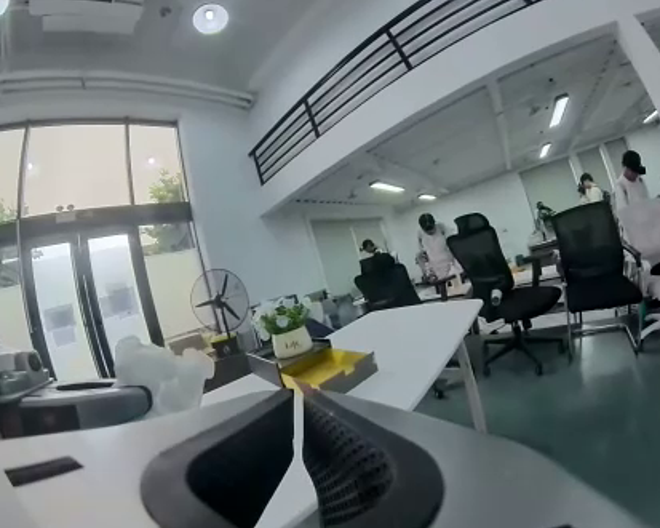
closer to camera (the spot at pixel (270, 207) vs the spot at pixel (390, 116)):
the spot at pixel (390, 116)
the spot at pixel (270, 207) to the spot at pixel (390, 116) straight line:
2.4 metres
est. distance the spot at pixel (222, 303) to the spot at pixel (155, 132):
3.4 metres
